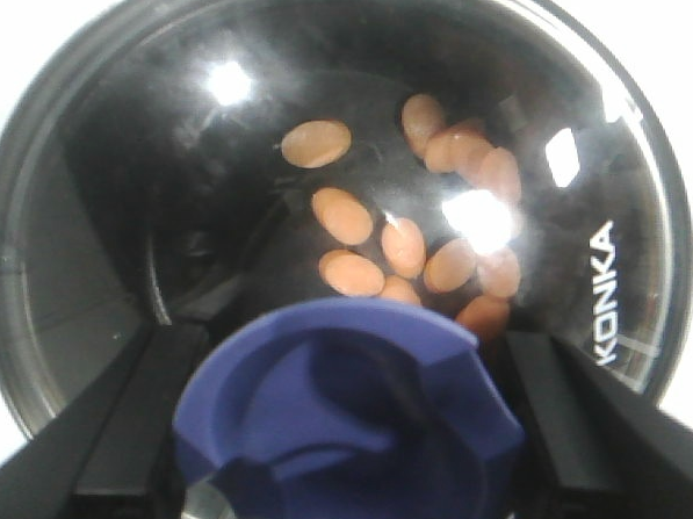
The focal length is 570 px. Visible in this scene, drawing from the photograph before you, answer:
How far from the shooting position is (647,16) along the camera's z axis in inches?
8.81

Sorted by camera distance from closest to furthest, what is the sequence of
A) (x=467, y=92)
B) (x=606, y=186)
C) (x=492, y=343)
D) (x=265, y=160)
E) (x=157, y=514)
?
(x=157, y=514) < (x=492, y=343) < (x=606, y=186) < (x=467, y=92) < (x=265, y=160)

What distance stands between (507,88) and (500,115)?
0.028 m

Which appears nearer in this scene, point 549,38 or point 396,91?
point 549,38

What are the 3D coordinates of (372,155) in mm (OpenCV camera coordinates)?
(10, -40, 214)

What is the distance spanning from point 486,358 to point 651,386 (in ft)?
0.236

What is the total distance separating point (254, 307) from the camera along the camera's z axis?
0.746 feet

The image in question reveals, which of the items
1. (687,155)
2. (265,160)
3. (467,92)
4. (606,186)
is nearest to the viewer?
(606,186)

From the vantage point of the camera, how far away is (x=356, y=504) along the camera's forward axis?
0.095 meters

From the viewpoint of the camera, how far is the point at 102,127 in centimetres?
14.4

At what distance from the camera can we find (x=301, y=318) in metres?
0.080

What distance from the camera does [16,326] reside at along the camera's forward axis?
5.75 inches

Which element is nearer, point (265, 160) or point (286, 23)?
point (286, 23)

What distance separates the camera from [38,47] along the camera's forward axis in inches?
8.66

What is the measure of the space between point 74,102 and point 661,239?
14.5 cm

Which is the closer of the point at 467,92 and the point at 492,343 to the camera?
the point at 492,343

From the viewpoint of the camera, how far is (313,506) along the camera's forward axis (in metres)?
0.095

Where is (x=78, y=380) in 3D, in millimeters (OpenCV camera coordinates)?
(-68, 31, 148)

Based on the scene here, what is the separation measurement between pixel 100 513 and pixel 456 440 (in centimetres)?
4.9

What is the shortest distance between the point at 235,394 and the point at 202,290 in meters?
0.152

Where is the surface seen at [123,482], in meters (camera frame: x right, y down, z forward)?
(-0.028, 0.028, 0.072)

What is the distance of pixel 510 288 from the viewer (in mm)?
200

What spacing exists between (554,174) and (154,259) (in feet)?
0.471
